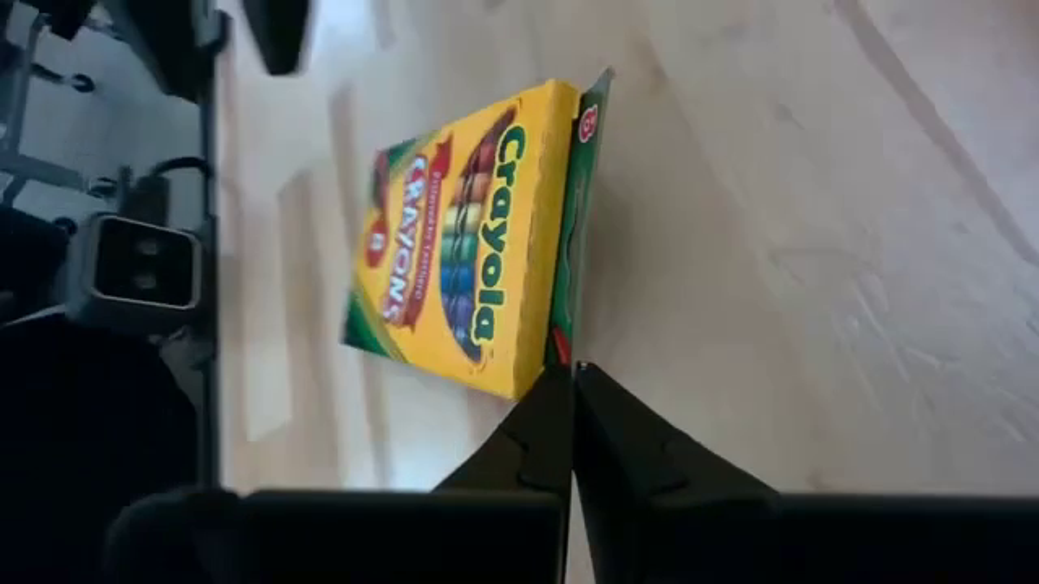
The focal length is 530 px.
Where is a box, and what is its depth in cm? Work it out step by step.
Position in the image: (448, 302)
Edges: (439, 374), (477, 112)
Size in the image = √((477 - 439)² + (374 - 112)²) = 265 px
Actual size ≈ 6.6 cm
Distance = focal length · actual size / size in the image = 530 · 6.6 / 265 = 13.2 cm
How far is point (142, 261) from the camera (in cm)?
24.1
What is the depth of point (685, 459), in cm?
6.5
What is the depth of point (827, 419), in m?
0.105
